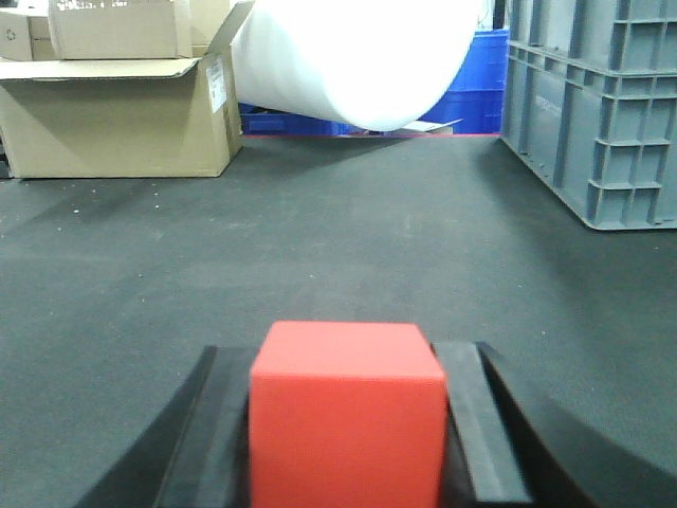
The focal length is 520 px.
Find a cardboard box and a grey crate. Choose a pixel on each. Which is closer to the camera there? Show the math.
Cardboard box: at (104, 29), depth ≈ 107.6 cm
Grey crate: at (593, 131), depth ≈ 78.7 cm
Compare the depths: 78.7 < 107.6
Answer: grey crate
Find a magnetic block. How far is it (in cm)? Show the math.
Position in the image: (349, 396)
Edge pixels: (250, 414), (445, 414)
Span in the image = 445 - 250 = 195 px
Real span ≈ 3.2 cm
Distance = focal length * real span / span in the image = 520 * 3.2 / 195 = 8.5 cm
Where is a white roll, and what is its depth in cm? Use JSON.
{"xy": [367, 64], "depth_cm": 113.2}
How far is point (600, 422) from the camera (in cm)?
45.6
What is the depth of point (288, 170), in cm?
113.6
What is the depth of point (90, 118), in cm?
109.2
